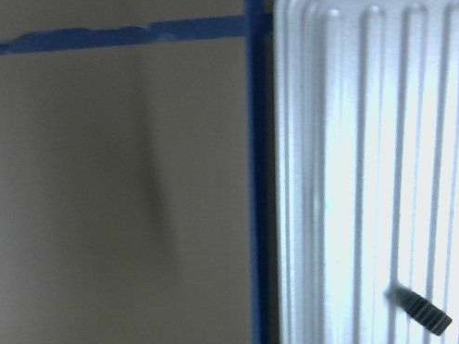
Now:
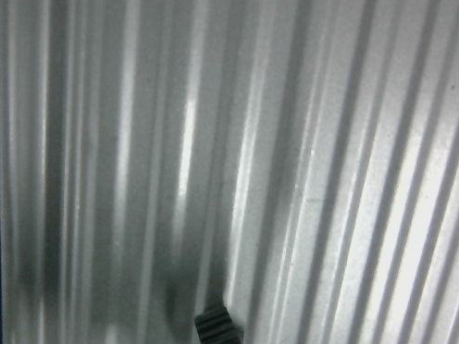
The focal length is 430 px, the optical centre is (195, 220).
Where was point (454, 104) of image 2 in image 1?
out of view
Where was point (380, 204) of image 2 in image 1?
out of view
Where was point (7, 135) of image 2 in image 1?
[279, 208]
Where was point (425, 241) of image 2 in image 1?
out of view
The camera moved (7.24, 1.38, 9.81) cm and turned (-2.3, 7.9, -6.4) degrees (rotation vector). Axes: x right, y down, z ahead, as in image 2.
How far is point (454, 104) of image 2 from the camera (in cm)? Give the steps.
Same point in image 1: out of view, so can't triangulate
Depth: about 14.1 cm
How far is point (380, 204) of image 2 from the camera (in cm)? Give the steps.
Same point in image 1: out of view, so can't triangulate
Depth: about 15.0 cm
